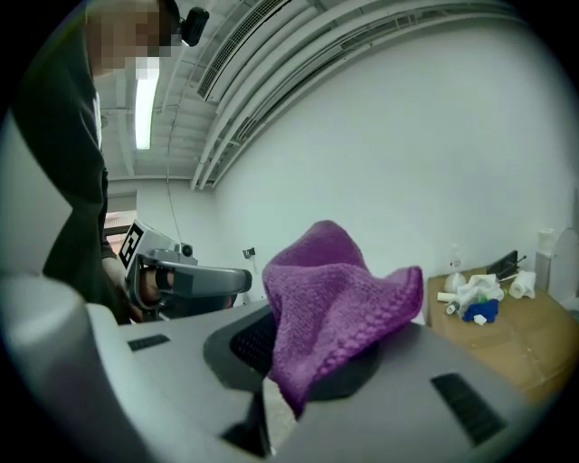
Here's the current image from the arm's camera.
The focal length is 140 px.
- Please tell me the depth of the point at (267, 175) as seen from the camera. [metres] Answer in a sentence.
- It's about 1.48 m away.
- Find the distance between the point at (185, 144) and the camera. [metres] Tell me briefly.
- 1.55 m.
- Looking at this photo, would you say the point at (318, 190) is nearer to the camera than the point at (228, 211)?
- Yes.
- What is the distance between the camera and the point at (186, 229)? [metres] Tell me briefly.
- About 2.11 m.
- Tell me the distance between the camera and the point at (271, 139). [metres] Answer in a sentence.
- It's about 1.38 m away.
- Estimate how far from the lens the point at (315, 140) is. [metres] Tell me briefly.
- Roughly 1.05 m from the viewpoint.
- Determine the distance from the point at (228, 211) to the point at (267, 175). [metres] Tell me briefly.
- Approximately 1.14 m.
